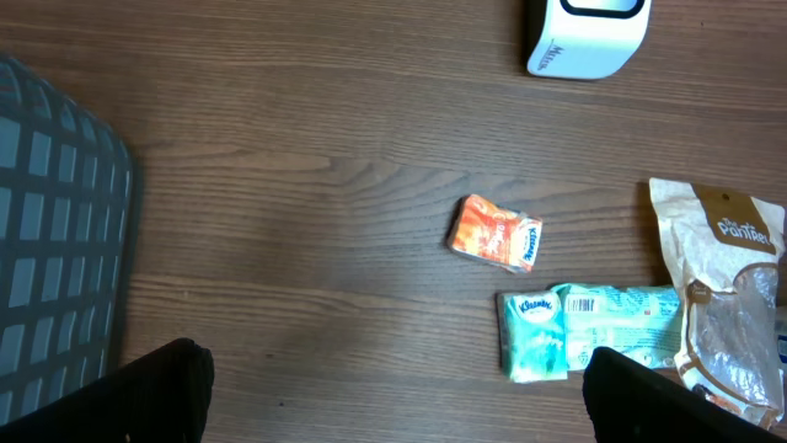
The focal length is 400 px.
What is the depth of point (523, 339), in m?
0.343
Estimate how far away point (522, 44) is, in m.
0.396
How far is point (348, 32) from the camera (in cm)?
38.7
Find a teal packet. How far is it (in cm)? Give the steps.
Position in the image: (529, 311)
Opposite edges: (529, 293), (536, 380)
Size in pixels = √((536 − 529)² + (380 − 293)²) = 87 px
Physical size ≈ 7.5 cm
Depth = focal length × physical size ÷ size in pixels = 400 × 7.5 ÷ 87 = 34.5 cm
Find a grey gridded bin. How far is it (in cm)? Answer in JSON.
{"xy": [67, 167], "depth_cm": 24.2}
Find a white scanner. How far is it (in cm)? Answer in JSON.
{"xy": [585, 42], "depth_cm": 34.1}
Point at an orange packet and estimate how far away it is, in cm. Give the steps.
Position in the image: (496, 235)
Opposite edges: (457, 220), (536, 250)
Size in pixels = √((536 − 457)² + (250 − 220)²) = 85 px
Physical size ≈ 7.5 cm
Depth = focal length × physical size ÷ size in pixels = 400 × 7.5 ÷ 85 = 35.3 cm
